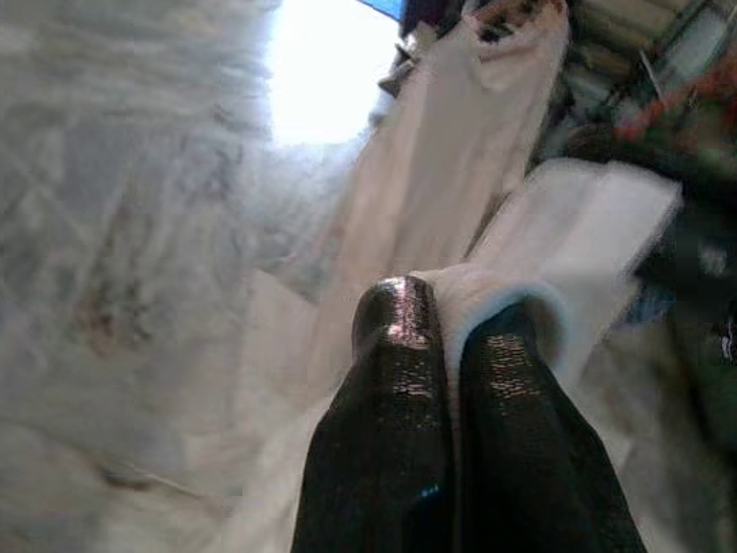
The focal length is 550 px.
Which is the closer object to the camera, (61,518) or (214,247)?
(61,518)

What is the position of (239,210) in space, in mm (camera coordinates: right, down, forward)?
(-302, -155, 1302)

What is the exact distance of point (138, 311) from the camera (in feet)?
3.39

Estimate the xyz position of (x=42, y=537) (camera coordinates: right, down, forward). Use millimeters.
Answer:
(-477, 383, 823)

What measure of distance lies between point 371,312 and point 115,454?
0.93m

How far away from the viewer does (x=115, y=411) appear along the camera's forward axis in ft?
2.98

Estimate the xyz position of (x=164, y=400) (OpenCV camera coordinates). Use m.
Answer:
(-0.344, 0.210, 0.940)

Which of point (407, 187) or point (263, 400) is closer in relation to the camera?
point (407, 187)

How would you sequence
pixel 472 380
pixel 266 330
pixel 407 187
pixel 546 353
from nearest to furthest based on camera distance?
1. pixel 472 380
2. pixel 546 353
3. pixel 407 187
4. pixel 266 330

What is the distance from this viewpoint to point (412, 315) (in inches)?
3.09

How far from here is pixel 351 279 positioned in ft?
2.50

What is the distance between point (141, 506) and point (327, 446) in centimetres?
92.2

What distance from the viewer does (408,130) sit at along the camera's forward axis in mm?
658

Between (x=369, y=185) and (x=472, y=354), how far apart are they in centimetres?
64.7

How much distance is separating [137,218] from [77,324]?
291mm

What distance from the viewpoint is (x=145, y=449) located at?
889 millimetres

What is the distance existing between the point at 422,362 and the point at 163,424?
94.4 cm

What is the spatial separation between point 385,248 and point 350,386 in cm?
65.6

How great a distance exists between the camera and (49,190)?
1154mm

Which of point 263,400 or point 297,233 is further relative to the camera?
point 297,233

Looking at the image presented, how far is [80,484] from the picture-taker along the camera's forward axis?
851 mm

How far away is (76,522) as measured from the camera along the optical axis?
832 millimetres

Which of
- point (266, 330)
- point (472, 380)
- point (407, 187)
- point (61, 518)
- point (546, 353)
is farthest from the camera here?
point (266, 330)
